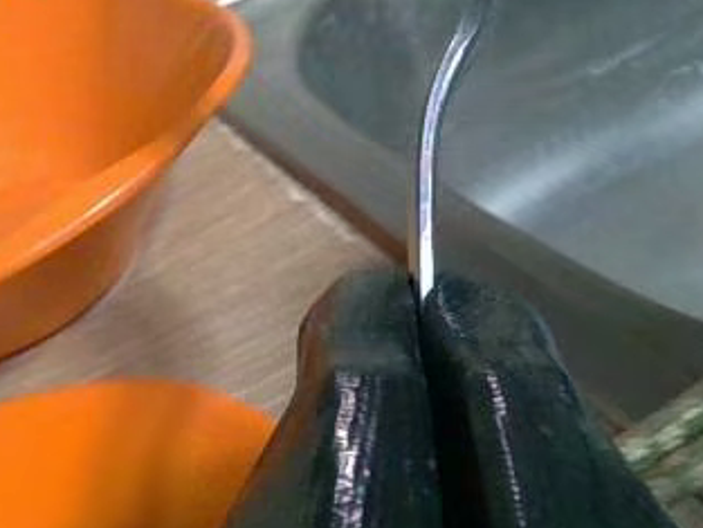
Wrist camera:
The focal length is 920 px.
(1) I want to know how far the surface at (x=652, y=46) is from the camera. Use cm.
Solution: The camera is 56 cm from the surface at (x=652, y=46).
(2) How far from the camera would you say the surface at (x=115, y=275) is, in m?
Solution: About 0.26 m.
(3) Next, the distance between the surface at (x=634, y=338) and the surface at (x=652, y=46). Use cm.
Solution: 41 cm
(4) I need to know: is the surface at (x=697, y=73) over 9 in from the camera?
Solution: yep
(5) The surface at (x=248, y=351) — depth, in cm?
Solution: Somewhere near 23 cm.
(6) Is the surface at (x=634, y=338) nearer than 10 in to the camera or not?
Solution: yep
